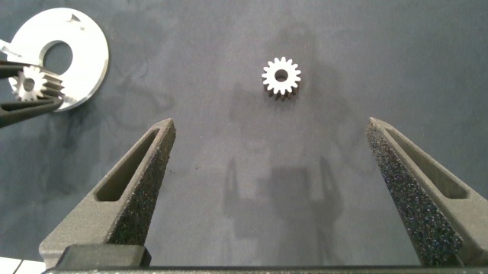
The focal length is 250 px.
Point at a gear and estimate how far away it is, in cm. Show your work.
Pixel: (282, 79)
Endpoints: (262, 78), (300, 78)
Apparent size = 300 − 262 = 38 px
Physical size ≈ 4.0 cm
Distance from the camera = focal length × physical size / apparent size = 250 × 4.0 / 38 = 26.3 cm
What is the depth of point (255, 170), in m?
0.284
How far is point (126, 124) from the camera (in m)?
0.307
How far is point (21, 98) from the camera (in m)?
0.270
